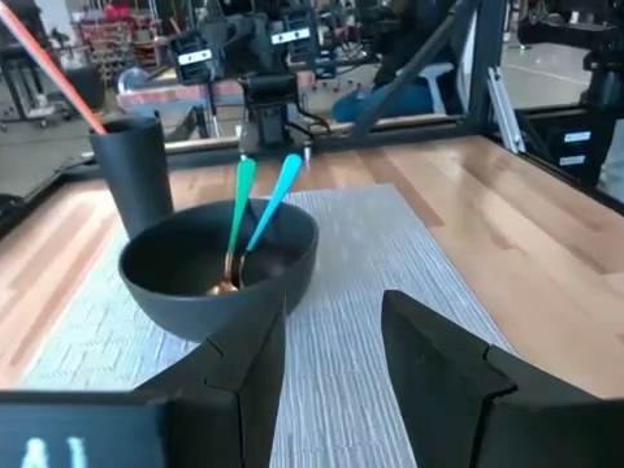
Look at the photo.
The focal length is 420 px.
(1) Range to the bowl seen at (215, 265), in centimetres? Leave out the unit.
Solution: 39.0
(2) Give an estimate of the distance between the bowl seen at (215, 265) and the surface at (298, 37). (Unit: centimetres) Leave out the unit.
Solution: 30.4
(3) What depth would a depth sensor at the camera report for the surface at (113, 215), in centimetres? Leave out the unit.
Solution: 59.5
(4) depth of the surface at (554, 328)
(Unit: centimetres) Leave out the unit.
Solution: 32.8
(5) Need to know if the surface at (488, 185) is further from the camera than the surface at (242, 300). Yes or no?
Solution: Yes.
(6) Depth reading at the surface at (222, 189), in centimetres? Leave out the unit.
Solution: 64.3
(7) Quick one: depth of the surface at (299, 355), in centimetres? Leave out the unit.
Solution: 32.4
